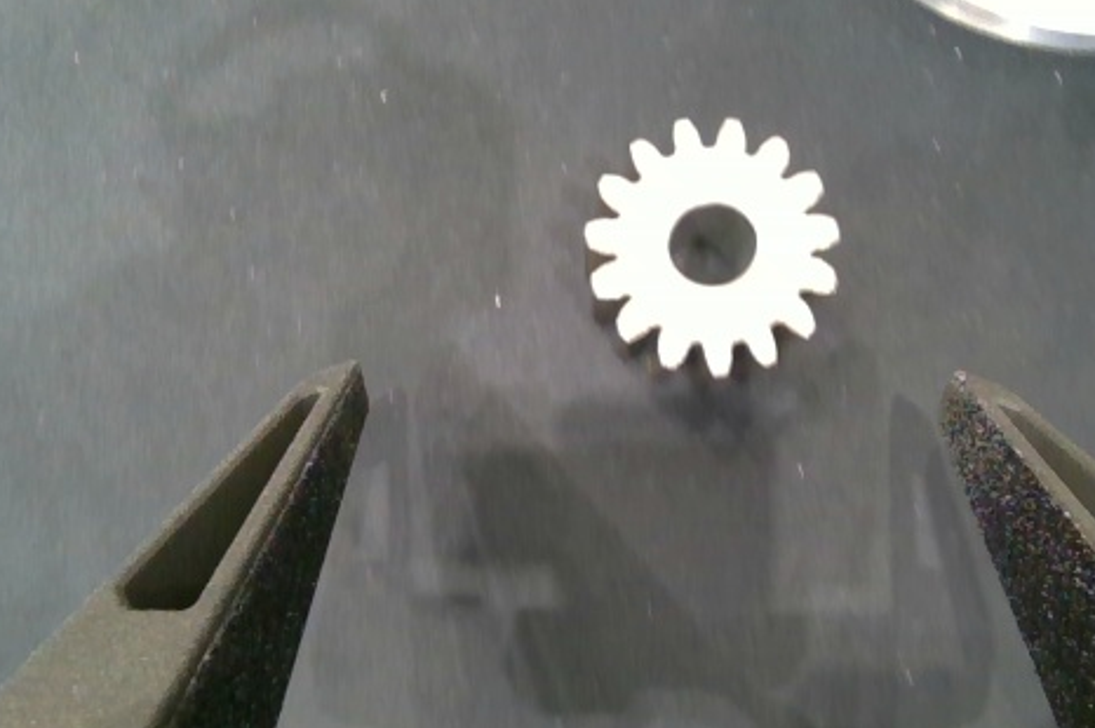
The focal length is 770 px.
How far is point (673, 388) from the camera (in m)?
0.150
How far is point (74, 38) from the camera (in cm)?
15.0
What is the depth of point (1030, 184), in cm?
15.4
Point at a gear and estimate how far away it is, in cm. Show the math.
Position in the image: (713, 318)
Endpoints: (593, 248), (821, 248)
Size in pixels = 821 - 593 = 228 px
True size ≈ 3.8 cm
Depth = focal length · true size / size in pixels = 770 · 3.8 / 228 = 12.8 cm
